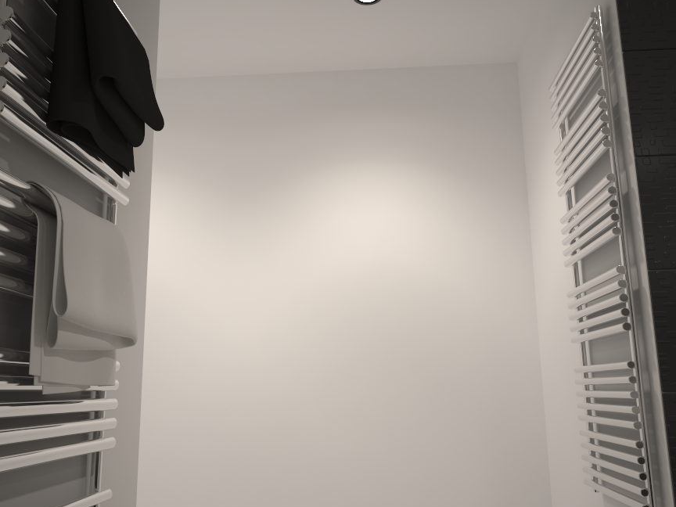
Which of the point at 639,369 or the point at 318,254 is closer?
the point at 639,369

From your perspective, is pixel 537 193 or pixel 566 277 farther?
pixel 537 193

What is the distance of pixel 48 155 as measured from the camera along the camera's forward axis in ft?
3.71

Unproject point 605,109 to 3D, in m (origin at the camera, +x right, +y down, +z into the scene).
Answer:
(0.69, -0.37, 1.79)

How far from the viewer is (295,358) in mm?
2842

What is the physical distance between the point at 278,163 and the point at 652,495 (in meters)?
1.95

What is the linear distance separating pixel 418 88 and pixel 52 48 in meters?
2.10

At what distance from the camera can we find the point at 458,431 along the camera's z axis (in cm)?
275

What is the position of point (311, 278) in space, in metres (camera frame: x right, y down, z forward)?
(-0.11, 0.10, 2.90)

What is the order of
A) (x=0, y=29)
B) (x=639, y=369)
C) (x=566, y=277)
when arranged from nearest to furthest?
(x=0, y=29) → (x=639, y=369) → (x=566, y=277)

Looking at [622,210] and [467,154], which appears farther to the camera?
[467,154]

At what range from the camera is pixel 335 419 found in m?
2.79

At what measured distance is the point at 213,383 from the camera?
2845 mm

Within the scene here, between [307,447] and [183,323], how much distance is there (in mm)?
717

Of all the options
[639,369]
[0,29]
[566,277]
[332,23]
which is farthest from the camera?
[332,23]

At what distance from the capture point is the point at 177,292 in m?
2.93

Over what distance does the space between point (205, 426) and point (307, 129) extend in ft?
4.33

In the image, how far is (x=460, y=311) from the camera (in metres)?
2.84

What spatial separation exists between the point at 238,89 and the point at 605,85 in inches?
68.7

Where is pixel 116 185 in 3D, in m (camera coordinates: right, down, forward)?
(-0.44, -0.13, 1.36)

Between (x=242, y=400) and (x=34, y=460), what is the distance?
6.12 feet

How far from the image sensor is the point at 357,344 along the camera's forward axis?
2838 mm

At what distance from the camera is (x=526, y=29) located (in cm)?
275
